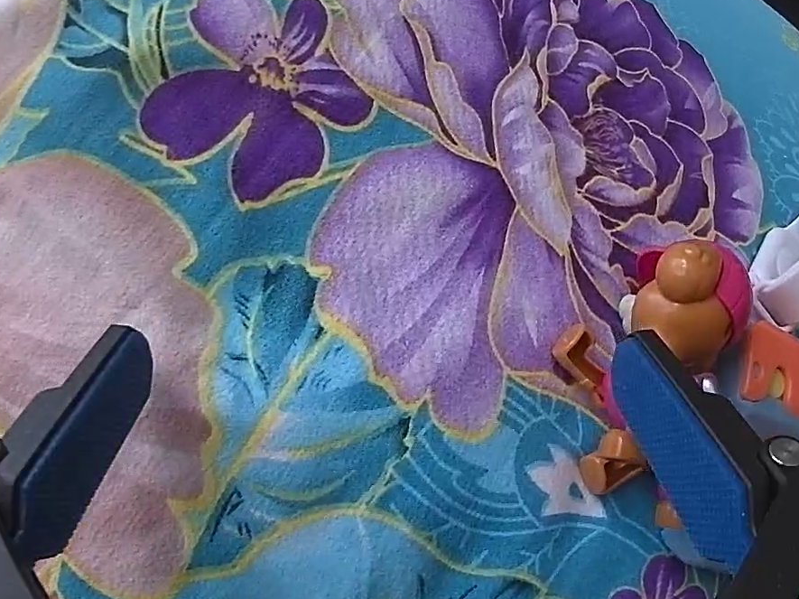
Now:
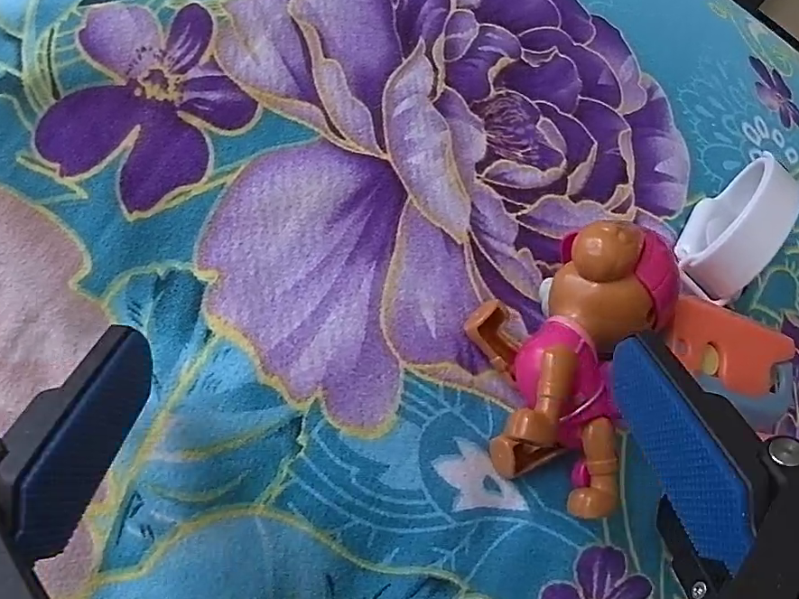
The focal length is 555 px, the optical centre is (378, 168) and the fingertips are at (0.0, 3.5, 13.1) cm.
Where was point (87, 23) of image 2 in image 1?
[198, 3]
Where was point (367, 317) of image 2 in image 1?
[476, 322]
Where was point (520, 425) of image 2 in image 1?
[615, 445]
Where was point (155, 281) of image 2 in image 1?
[265, 274]
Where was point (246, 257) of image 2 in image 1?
[360, 255]
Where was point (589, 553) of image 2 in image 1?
[656, 562]
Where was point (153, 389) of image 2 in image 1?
[260, 385]
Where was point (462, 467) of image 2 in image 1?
[553, 473]
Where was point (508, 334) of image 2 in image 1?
[593, 359]
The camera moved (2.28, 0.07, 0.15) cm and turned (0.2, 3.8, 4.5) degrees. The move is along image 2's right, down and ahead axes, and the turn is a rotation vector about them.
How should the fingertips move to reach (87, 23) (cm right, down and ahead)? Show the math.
Match in image 1: (198, 3)
Lens distortion: too large to triangulate
Depth ≈ 15.8 cm
Right of the camera ≈ -9.5 cm
Down from the camera ≈ -4.7 cm
Offset = (right, down, depth) − fingertips = (-9.5, -4.7, 15.8) − (0.0, 3.5, 13.1) = (-9.5, -8.2, 2.7) cm
Between the fingers? no
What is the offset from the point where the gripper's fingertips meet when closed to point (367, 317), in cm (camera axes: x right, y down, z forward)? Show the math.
Match in image 1: (476, 322)
Lens distortion: small
With the camera's turn undone = (476, 322) rotated by (-0.2, -3.8, -4.5) degrees = (450, 316)
Shift in x = 450 − 367 = 83 px
Pixels from centre = 450 − 378 = 72 px
Depth = (focal length × move right − pixels from centre × move ahead) ÷ shift = (555 × 2.28 − 72 × 0.15) ÷ 83 = (1265.4 − 10.8) ÷ 83 = 1254.6 ÷ 83 = 15.1 cm
Right of the camera = (x − centre x) × depth ÷ focal length = (367 − 378) × 15.1 ÷ 555 = -0.3 cm
Down from the camera = (y − centre y) × depth ÷ focal length = (317 − 168) × 15.1 ÷ 555 = 4.1 cm
Offset = (right, down, depth) − fingertips = (-0.3, 4.1, 15.1) − (0.0, 3.5, 13.1) = (-0.3, 0.6, 2.0) cm
Between the fingers? no
